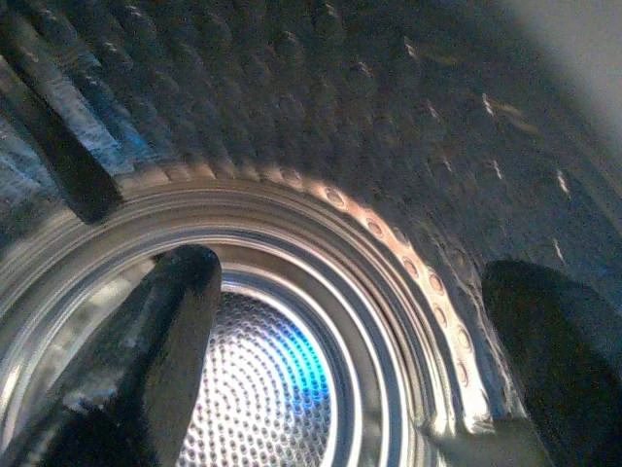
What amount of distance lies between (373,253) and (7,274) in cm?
41.9

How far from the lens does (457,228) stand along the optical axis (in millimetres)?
401

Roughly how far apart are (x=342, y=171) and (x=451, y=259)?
16.0 centimetres

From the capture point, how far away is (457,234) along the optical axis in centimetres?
40.6

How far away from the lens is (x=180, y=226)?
20.21 inches

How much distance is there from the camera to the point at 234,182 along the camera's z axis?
1.666ft

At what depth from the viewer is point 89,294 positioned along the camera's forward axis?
485mm

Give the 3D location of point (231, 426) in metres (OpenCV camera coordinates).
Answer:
(-0.104, 0.244, 0.491)

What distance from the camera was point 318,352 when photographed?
0.503 m

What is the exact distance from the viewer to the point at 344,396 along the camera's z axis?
0.492 metres

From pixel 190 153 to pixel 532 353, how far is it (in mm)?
462

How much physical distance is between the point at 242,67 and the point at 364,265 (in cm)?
26.8

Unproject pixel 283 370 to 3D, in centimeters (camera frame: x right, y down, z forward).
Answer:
(-4.0, 17.7, 50.4)

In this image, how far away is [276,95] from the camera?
1.232ft

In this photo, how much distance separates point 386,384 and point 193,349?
450 millimetres

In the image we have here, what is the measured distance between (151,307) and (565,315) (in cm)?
7.0

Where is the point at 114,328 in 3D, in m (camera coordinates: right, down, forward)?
(-0.032, 0.015, 0.063)

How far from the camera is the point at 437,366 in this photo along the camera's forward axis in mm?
454
